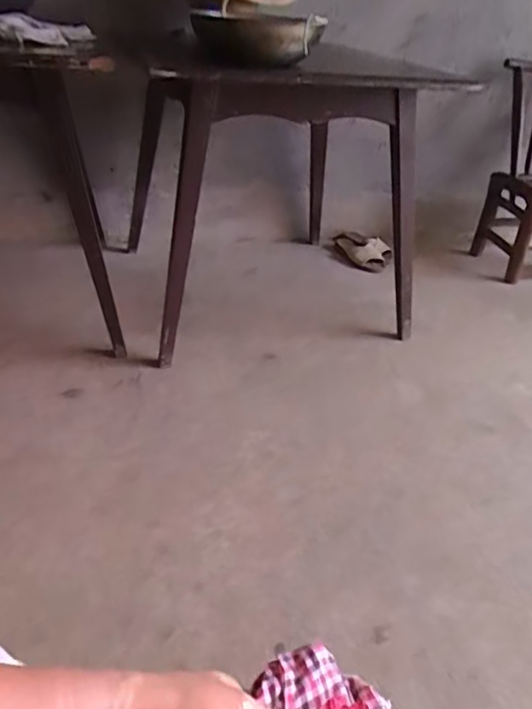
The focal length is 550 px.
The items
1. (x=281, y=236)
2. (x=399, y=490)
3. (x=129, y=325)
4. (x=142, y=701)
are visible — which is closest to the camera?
(x=142, y=701)

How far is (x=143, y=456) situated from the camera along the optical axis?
3.449 ft

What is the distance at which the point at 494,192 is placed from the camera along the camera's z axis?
194.6cm

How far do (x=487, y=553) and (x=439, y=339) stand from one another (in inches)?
27.23

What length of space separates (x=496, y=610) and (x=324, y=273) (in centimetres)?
122.5

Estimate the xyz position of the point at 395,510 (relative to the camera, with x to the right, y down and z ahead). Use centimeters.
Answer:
(22.8, 27.5, 96.9)

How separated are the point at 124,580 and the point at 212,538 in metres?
0.152

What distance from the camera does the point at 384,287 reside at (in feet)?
5.580

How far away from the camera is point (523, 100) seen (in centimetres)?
185.1

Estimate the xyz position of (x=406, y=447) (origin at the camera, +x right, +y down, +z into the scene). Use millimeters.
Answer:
(287, 191, 1122)

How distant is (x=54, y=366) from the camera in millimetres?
1255

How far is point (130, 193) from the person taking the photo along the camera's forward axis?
1.791m

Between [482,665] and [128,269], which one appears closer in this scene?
[482,665]

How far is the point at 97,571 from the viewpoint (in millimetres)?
858

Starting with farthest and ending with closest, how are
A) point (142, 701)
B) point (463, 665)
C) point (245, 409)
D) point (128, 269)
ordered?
point (128, 269), point (245, 409), point (463, 665), point (142, 701)

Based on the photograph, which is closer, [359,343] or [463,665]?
[463,665]

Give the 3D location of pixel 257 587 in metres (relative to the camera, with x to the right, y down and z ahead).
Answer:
(-0.014, 0.360, 0.848)

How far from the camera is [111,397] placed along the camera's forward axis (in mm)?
1182

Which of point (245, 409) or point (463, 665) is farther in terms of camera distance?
point (245, 409)

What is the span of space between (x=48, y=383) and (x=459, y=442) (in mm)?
896

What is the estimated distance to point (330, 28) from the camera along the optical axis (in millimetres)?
1670

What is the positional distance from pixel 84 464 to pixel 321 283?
102.4 centimetres

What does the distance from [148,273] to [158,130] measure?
428 millimetres
